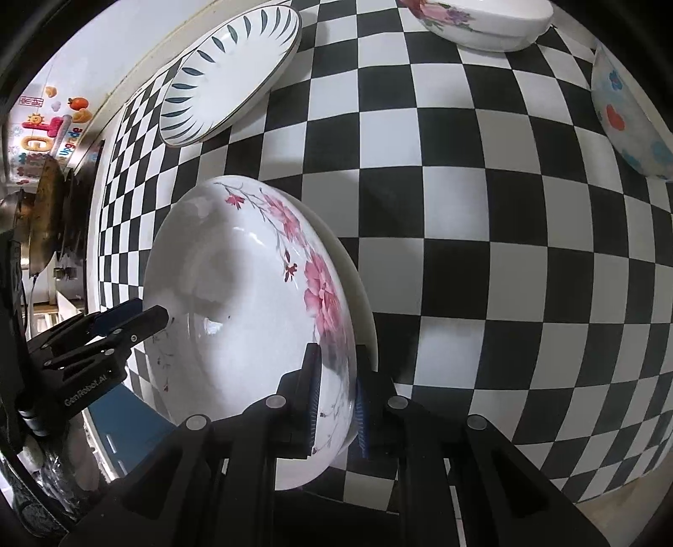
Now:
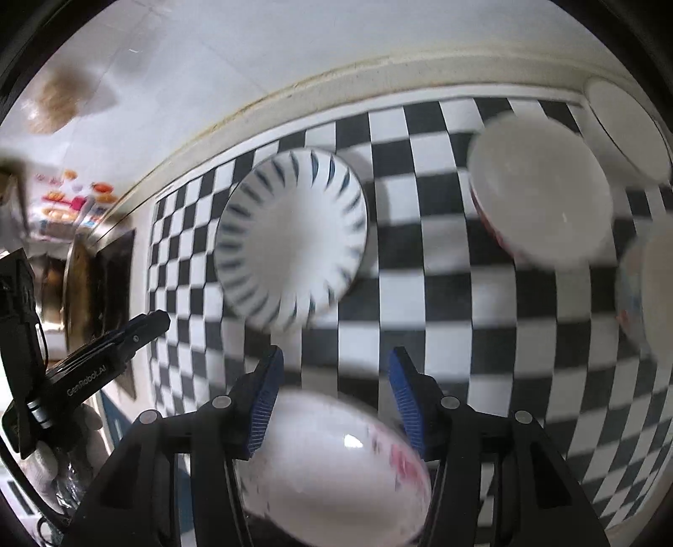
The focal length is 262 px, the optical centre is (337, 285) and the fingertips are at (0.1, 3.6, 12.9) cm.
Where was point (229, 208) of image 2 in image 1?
[186, 69]
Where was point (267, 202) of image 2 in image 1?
[219, 57]
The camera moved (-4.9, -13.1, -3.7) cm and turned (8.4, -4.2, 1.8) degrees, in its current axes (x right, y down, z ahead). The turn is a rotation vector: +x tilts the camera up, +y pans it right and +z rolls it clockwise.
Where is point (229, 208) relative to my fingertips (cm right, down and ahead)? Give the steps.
Same point in image 1: (186, 69)
Lens distortion: too large to triangulate
Depth ≈ 27.8 cm
Right of the camera ≈ -12.5 cm
Down from the camera ≈ -9.1 cm
From the fingertips = (right, down, depth) - fingertips = (-12.5, -9.1, 27.8) - (0.1, 3.6, 12.9) = (-12.6, -12.7, 14.9) cm
Would closing now pinch that exact spot? no
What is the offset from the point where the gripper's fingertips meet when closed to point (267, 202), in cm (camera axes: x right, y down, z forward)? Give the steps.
Same point in image 1: (219, 57)
Lens distortion: too large to triangulate
Depth ≈ 27.8 cm
Right of the camera ≈ -7.9 cm
Down from the camera ≈ -9.4 cm
From the fingertips = (right, down, depth) - fingertips = (-7.9, -9.4, 27.8) - (0.1, 3.6, 12.9) = (-8.0, -13.0, 14.9) cm
Would closing now pinch that exact spot? no
